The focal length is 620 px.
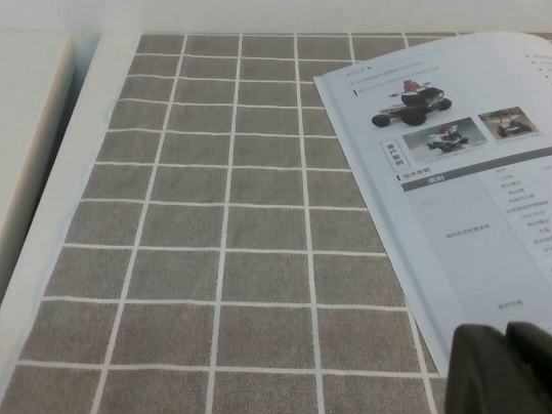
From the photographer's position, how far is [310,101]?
0.50 meters

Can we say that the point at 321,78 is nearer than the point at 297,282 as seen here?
No

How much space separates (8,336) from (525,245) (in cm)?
29.8

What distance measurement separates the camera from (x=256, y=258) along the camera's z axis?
36.8 centimetres

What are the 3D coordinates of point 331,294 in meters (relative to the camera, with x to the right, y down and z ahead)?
(0.031, 0.049, 0.348)

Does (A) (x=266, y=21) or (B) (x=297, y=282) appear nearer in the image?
(B) (x=297, y=282)

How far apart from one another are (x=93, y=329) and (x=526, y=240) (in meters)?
0.26

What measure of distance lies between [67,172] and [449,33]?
1.219 feet

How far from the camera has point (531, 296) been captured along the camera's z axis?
13.68 inches

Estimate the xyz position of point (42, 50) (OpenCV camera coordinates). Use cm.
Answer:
(-21.0, -14.1, 55.5)

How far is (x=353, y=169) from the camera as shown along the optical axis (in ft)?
1.42

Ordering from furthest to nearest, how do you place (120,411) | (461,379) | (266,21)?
1. (266,21)
2. (120,411)
3. (461,379)

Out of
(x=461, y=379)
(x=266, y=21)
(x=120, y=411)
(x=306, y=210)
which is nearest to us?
(x=461, y=379)

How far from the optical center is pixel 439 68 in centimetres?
52.0

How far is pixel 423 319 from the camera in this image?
1.101ft

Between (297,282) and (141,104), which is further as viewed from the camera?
(141,104)

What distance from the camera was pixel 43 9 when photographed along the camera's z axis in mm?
567

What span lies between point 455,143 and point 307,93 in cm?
12.8

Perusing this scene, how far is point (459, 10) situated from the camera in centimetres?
58.0

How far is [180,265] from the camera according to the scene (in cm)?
36.2

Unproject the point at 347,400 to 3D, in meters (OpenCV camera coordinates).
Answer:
(0.034, 0.093, 0.298)

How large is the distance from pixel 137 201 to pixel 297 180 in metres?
0.11

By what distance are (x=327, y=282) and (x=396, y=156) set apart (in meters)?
0.13
